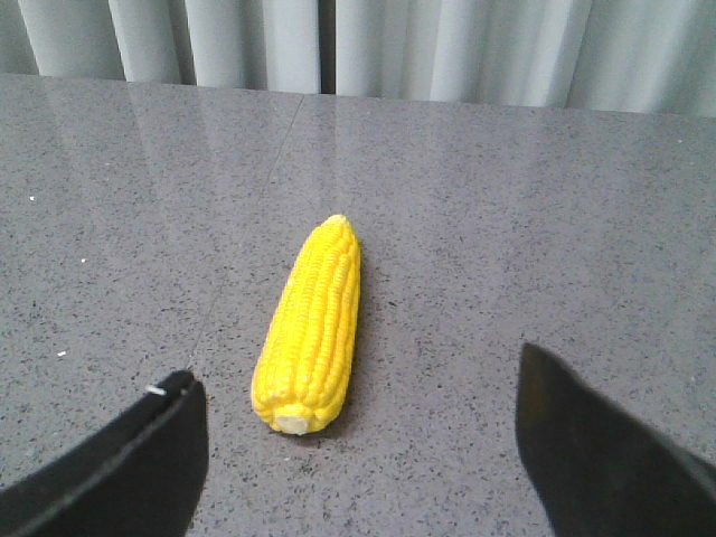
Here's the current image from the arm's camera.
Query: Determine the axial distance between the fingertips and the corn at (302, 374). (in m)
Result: 0.142 m.
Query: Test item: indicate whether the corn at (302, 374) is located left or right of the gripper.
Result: Left.
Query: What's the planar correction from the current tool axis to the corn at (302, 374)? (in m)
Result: 0.030 m left, then 0.083 m down.
